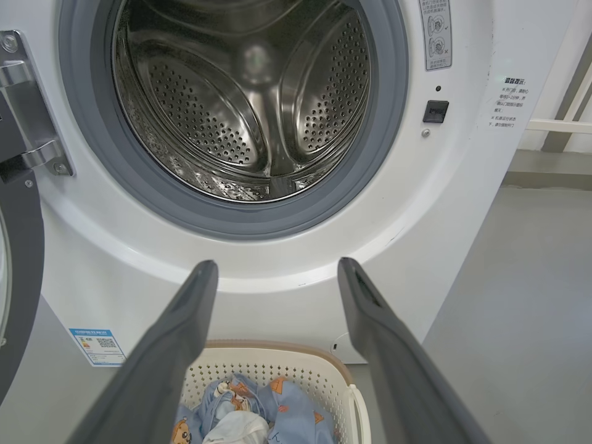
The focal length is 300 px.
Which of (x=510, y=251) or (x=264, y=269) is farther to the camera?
(x=510, y=251)

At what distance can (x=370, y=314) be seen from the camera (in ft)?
0.262

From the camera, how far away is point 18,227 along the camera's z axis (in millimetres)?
251

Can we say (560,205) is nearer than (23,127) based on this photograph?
No

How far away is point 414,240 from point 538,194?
1.137 metres

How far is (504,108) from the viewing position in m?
0.286

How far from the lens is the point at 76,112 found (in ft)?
0.897

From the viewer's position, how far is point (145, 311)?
42.1 cm

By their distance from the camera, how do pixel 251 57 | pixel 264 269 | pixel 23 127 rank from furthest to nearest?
pixel 251 57
pixel 264 269
pixel 23 127

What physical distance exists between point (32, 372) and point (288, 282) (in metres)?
0.501

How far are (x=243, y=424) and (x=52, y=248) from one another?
321mm

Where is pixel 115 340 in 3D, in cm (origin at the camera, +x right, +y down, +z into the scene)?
(-28.1, 18.6, 46.1)

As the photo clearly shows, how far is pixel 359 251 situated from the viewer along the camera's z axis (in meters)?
0.394

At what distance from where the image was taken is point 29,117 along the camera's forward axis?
0.841 ft

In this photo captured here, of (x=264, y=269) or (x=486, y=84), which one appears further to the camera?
(x=264, y=269)

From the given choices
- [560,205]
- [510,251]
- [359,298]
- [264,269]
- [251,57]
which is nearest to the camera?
[359,298]

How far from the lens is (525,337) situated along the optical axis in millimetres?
628

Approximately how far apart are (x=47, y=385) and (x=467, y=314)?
0.825 m

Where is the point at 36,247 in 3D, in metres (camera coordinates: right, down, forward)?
(-0.248, 0.025, 0.276)

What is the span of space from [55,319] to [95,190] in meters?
0.451

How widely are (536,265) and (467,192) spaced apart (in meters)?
0.684

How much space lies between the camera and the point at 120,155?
30.6 centimetres

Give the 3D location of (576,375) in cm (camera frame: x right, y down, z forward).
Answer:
(52.4, 28.7, 56.0)
